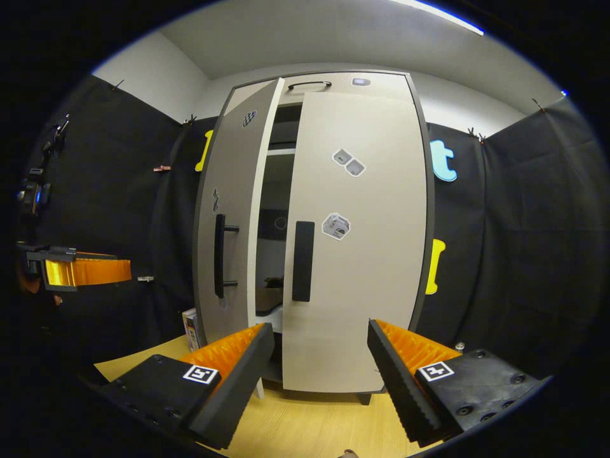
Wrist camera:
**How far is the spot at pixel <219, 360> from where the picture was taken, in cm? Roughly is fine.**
8 centimetres.

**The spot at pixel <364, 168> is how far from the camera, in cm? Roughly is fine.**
About 35 centimetres from the camera.

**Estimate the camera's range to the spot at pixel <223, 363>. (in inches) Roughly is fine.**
About 3 inches.

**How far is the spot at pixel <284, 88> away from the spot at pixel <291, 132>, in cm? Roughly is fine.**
roughly 20 centimetres

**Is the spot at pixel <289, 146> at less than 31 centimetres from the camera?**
No.

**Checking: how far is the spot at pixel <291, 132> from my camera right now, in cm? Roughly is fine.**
Approximately 65 centimetres.

